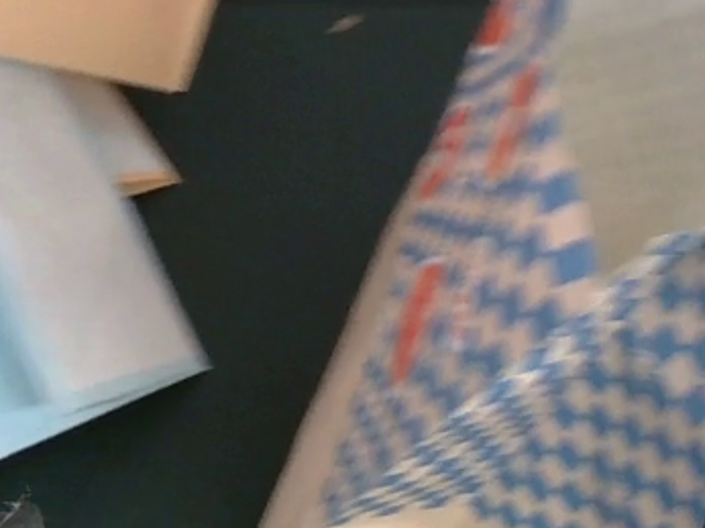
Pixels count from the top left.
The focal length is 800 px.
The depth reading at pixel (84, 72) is 48.0 cm.
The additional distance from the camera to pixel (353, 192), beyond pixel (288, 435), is 12.8 cm.
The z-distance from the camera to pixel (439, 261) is 29.1 cm.
